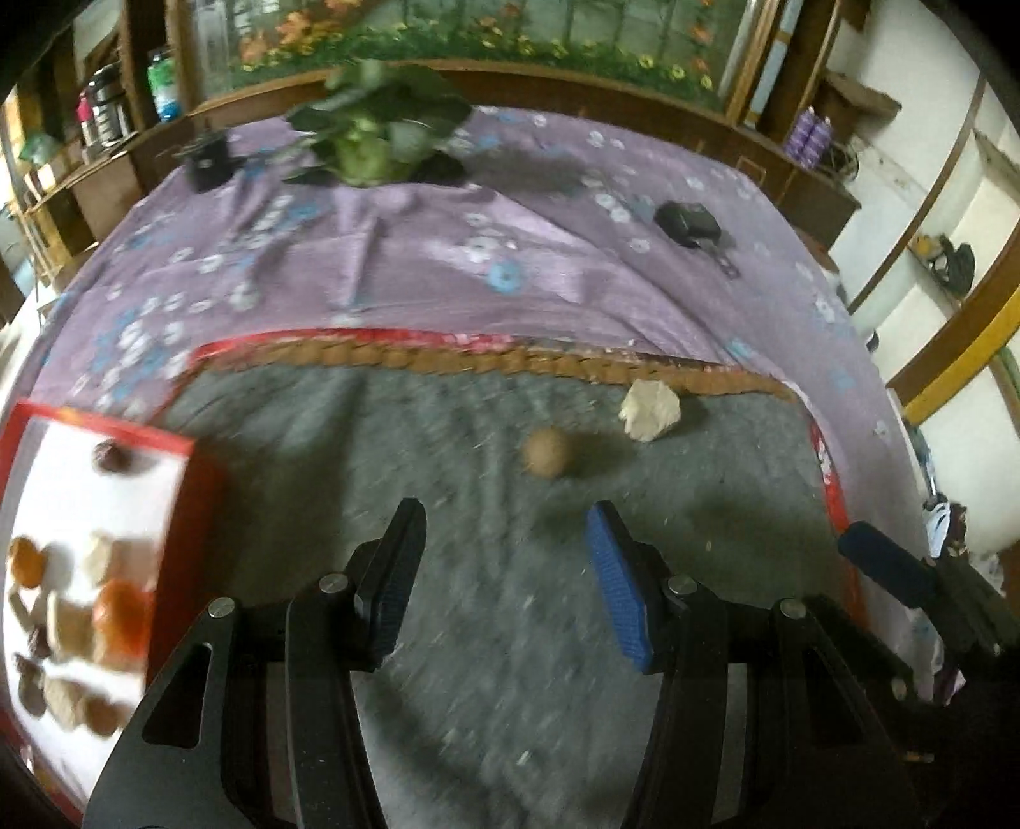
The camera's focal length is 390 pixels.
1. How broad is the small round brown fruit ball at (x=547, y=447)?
19 mm
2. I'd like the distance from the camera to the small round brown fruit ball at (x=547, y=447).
156 mm
